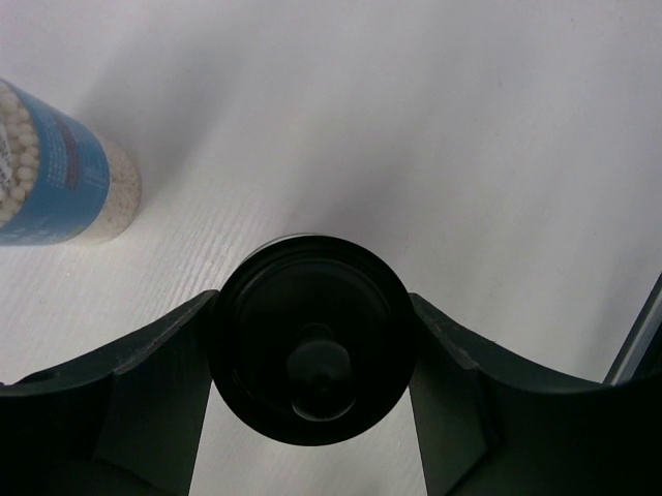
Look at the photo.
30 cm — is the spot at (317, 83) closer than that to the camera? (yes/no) yes
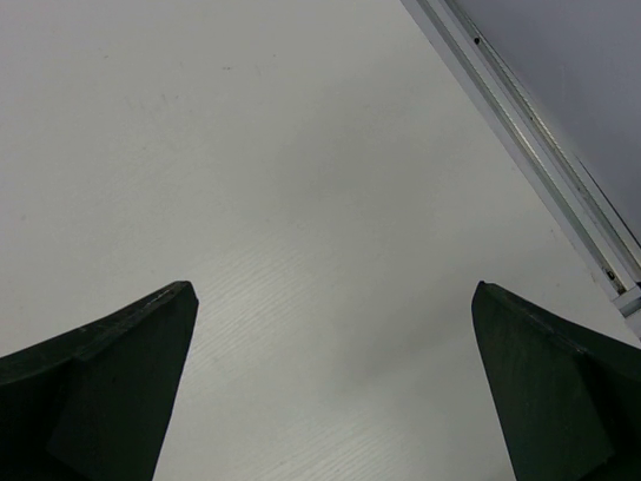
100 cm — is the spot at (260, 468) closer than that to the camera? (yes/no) yes
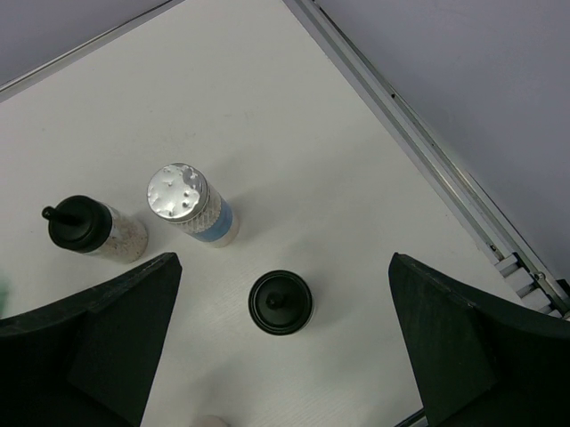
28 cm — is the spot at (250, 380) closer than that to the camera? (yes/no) no
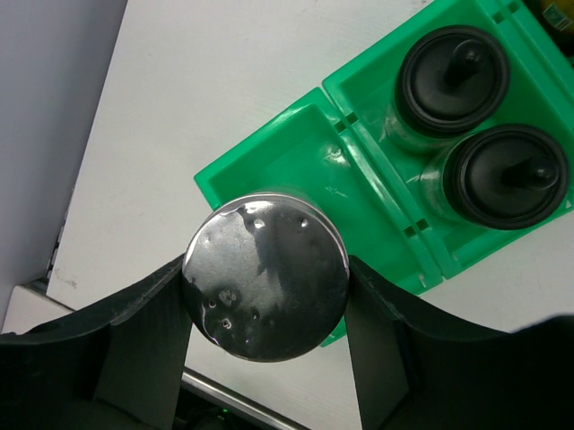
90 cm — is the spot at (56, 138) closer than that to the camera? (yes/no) yes
